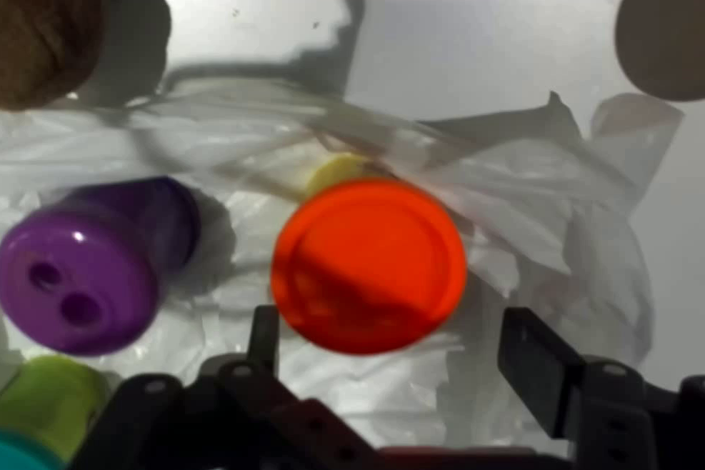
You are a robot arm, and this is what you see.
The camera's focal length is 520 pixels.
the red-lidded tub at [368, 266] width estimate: 2.0 in
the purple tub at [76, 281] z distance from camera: 5.5 in
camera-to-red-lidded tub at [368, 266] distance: 5.4 in
